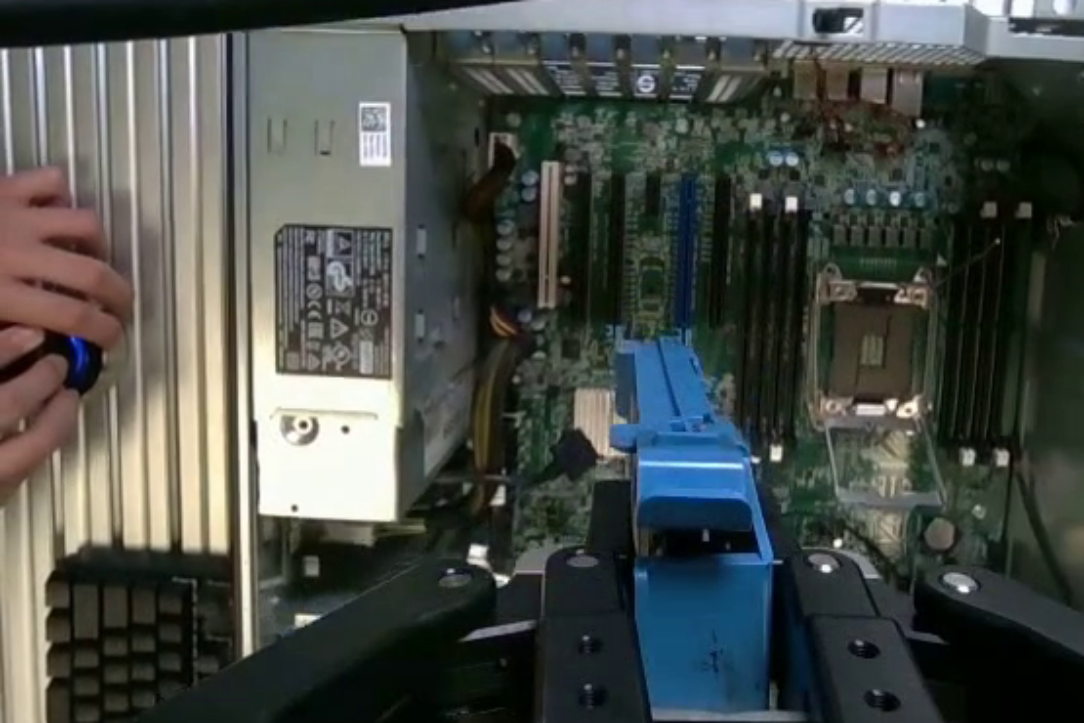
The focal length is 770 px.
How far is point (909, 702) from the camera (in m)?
0.076
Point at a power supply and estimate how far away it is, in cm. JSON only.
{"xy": [334, 323], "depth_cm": 32.5}
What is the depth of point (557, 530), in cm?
48.8
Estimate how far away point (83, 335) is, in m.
0.452
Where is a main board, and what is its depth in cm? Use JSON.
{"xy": [860, 286], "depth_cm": 46.3}
